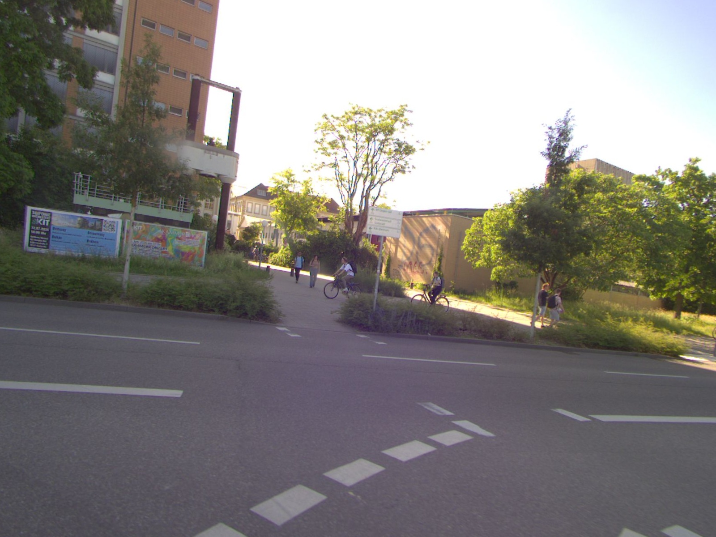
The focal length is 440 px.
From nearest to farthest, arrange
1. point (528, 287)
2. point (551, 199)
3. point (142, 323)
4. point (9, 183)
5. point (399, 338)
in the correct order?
point (142, 323)
point (399, 338)
point (551, 199)
point (9, 183)
point (528, 287)

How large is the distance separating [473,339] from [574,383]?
4696 millimetres

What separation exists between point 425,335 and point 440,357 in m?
2.75

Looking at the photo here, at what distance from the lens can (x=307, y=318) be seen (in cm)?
1294

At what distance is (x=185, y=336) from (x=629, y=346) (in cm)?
1435

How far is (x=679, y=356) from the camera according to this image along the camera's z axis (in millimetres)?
15583

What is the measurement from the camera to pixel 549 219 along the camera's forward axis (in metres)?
13.3

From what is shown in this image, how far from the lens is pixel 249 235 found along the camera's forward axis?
6671 centimetres

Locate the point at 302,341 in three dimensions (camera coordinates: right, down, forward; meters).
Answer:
(-1.18, 1.51, 9.43)

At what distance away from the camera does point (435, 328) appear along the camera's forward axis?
41.7 feet

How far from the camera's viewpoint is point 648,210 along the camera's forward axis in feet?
77.4

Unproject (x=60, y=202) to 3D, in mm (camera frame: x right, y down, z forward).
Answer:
(-16617, -3549, 25255)

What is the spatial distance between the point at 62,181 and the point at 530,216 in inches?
981

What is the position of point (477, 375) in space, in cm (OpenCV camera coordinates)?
(222, 190, 808)

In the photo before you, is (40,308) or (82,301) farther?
(82,301)

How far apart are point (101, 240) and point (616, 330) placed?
20.5m

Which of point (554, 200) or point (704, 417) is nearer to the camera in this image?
point (704, 417)

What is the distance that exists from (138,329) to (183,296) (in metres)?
2.33

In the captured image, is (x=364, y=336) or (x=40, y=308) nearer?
(x=40, y=308)

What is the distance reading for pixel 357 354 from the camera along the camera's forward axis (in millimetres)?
8702

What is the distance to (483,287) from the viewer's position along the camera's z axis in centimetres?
3452

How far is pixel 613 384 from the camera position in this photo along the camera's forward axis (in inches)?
348

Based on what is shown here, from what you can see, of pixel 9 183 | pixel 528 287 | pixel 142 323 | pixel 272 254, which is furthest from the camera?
pixel 272 254
